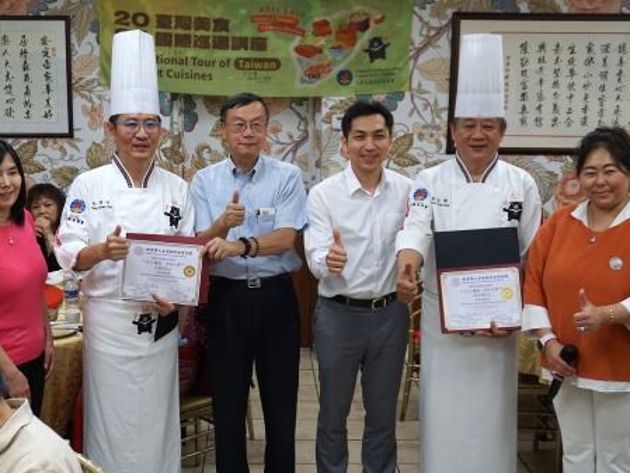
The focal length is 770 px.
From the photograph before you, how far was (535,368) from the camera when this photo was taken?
310 cm

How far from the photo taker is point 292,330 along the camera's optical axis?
9.05ft

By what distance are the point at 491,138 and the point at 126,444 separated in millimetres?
1603

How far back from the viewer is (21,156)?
489cm

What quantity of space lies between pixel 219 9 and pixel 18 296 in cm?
286

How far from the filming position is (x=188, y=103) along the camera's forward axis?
4.96m

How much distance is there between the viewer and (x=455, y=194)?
8.45ft

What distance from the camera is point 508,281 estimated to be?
2426 mm

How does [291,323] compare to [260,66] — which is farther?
[260,66]

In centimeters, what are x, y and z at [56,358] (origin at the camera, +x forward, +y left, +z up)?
(276, 93, -44)

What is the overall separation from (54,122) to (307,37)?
5.57 ft

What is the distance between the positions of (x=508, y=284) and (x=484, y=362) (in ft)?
1.02

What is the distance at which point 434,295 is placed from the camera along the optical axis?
8.58 feet

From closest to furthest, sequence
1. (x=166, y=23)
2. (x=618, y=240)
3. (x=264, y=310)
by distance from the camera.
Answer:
(x=618, y=240) → (x=264, y=310) → (x=166, y=23)

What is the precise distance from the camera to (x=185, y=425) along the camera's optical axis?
3529 millimetres

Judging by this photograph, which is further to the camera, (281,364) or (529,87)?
(529,87)

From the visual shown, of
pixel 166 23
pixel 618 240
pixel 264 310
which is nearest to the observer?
pixel 618 240

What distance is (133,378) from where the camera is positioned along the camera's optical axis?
257 centimetres

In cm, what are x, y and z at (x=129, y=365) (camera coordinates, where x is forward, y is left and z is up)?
(256, 62, -43)

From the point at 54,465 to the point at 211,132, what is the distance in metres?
3.72

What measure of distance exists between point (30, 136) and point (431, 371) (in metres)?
3.33

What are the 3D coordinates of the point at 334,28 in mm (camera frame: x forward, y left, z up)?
(4751, -121, 1285)

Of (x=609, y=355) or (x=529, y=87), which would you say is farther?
(x=529, y=87)
